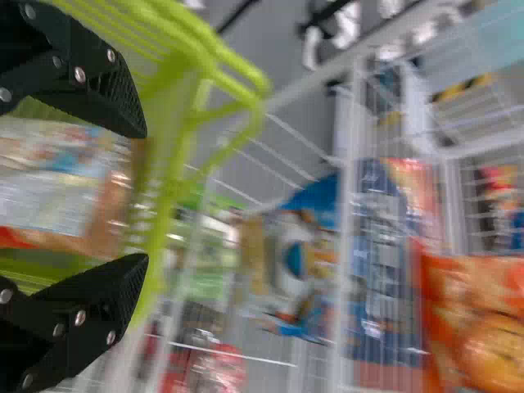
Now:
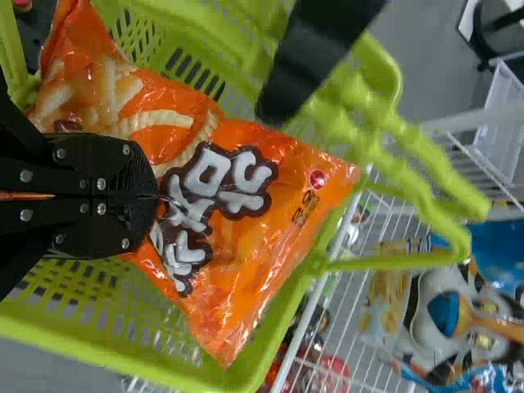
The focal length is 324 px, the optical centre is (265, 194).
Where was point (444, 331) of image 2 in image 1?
[298, 275]
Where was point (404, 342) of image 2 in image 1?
[271, 298]
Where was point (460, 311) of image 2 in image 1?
[306, 255]
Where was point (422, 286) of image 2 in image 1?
[277, 244]
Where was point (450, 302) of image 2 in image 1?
[298, 250]
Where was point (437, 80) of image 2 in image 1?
[294, 105]
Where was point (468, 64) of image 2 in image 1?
[316, 91]
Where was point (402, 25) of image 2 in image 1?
[255, 62]
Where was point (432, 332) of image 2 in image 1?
[290, 280]
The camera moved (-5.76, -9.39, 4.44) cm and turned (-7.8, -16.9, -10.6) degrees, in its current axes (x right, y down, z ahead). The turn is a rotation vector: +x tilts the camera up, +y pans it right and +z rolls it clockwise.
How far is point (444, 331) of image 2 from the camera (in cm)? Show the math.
In image 1: (298, 275)
Lens distortion: small
Without the rotation = (298, 275) rotated by (7.8, 16.9, 10.6) degrees = (385, 247)
Parallax in y = 247 - 331 = -84 px
Pixels from centre = 247 - 194 = 53 px
Depth = (focal length * move down - pixels from centre * move ahead) / parallax = (324 * (-9.39) - 53 * 4.44) / (-84) = (-3042.36 - 235.32) / (-84) = -3277.68 / (-84) = 39.0 cm
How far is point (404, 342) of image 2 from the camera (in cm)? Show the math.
In image 1: (271, 298)
Lens distortion: small
Without the rotation = (271, 298) rotated by (7.8, 16.9, 10.6) degrees = (352, 263)
Parallax in y = 263 - 342 = -79 px
Pixels from centre = 263 - 194 = 69 px
Depth = (focal length * move down - pixels from centre * move ahead) / parallax = (324 * (-9.39) - 69 * 4.44) / (-79) = (-3042.36 - 306.36) / (-79) = -3348.72 / (-79) = 42.4 cm
